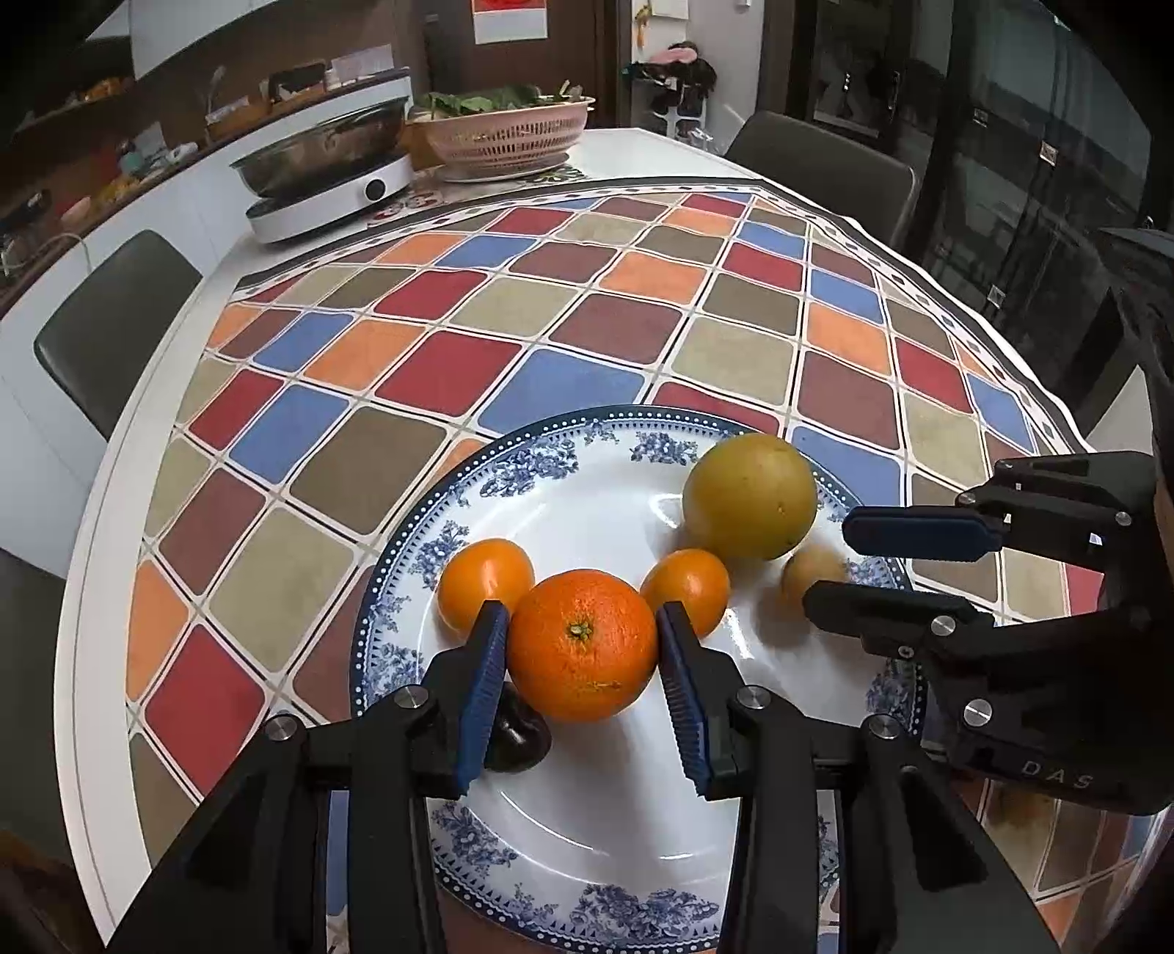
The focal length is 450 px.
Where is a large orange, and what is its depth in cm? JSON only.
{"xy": [580, 650], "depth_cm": 9.7}
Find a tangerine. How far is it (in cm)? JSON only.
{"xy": [695, 577], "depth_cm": 14.0}
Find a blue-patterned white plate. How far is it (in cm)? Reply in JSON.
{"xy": [596, 849], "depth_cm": 11.2}
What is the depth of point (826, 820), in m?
0.109
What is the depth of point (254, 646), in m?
0.153
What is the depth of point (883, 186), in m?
0.411
